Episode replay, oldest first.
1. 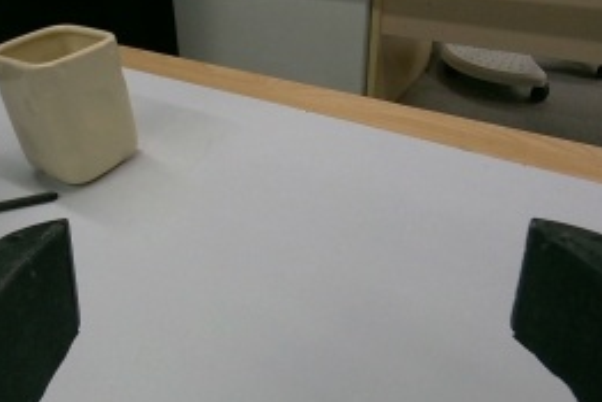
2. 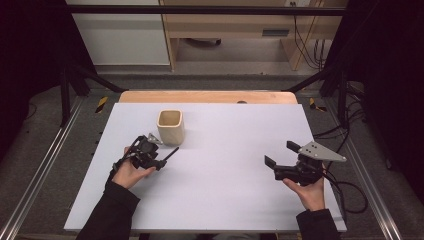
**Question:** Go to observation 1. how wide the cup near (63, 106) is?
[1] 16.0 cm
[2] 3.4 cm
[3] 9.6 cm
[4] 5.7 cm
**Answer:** 3

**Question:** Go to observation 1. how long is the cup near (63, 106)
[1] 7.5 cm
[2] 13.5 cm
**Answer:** 2

